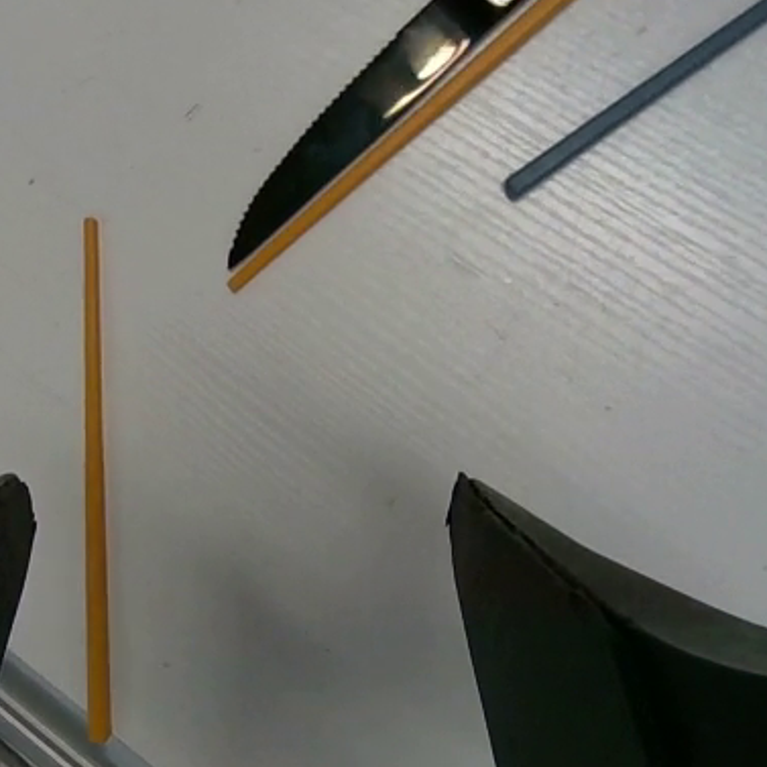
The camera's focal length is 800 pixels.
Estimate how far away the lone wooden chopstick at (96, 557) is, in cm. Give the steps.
Real size ≈ 18.9 cm
Opposite edges: (91, 218), (99, 743)
Size in the image = √((99 − 91)² + (743 − 218)²) = 525 px
Distance from the camera = focal length × real size / size in the image = 800 × 18.9 / 525 = 28.8 cm
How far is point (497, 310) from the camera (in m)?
0.246
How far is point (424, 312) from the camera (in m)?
0.251
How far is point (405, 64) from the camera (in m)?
0.243
